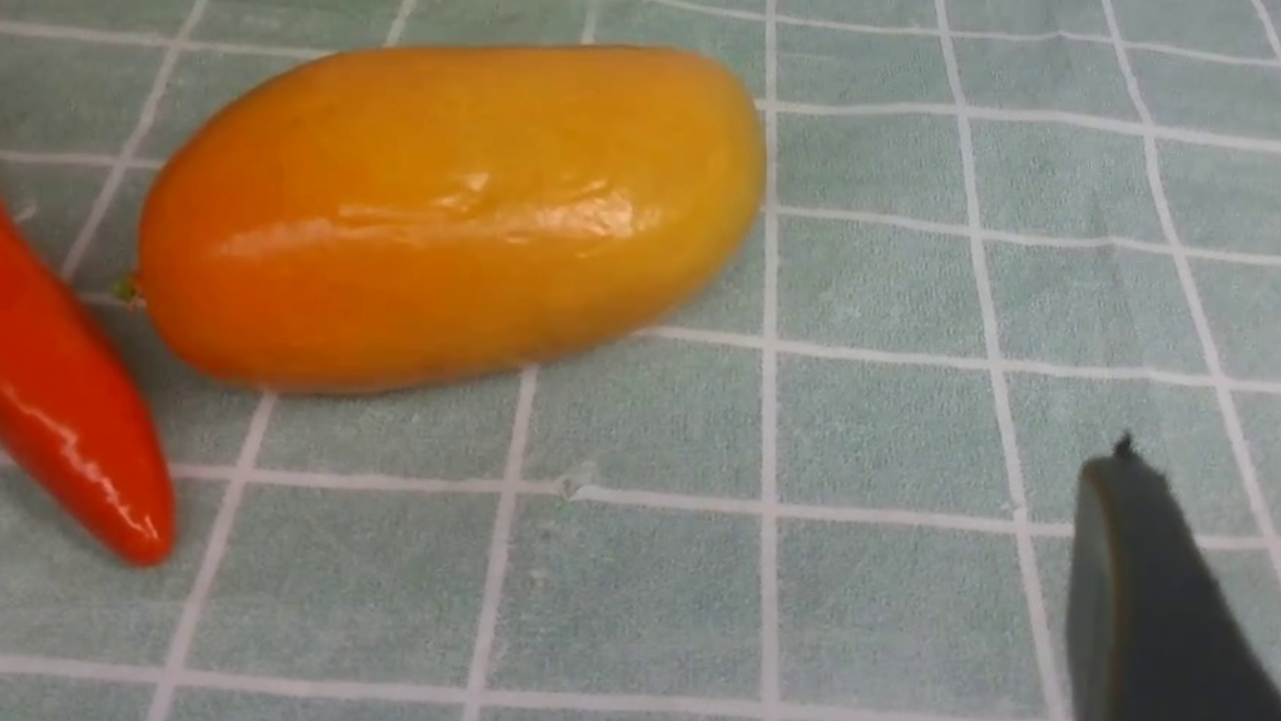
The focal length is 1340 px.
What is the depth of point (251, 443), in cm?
25.0
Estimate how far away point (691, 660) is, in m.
0.226
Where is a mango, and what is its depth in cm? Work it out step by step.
Pixel: (453, 214)
Endpoints: (141, 222), (753, 217)
Size in pixels = sqrt((753 - 141)^2 + (222 - 217)^2) = 612 px
Physical size ≈ 11.0 cm
Distance = focal length * physical size / size in pixels = 1340 * 11.0 / 612 = 24.1 cm
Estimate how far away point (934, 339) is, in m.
0.285
